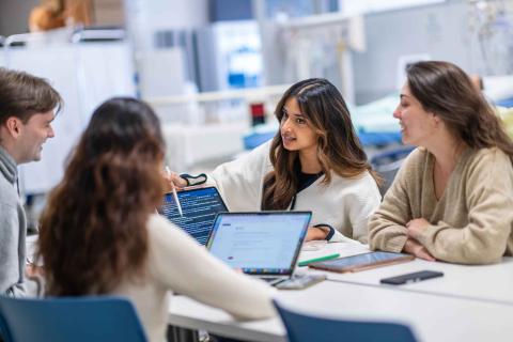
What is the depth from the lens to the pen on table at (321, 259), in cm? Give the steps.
Edge pixels: (297, 264), (339, 255)
Physical span parallel to the image plane ≈ 13.4 cm
Span in pixels = √((339 - 297)² + (264 - 255)²) = 43 px
Focal length ≈ 840 px
Depth = focal length × physical span / span in pixels = 840 × 13.4 / 43 = 261.8 cm
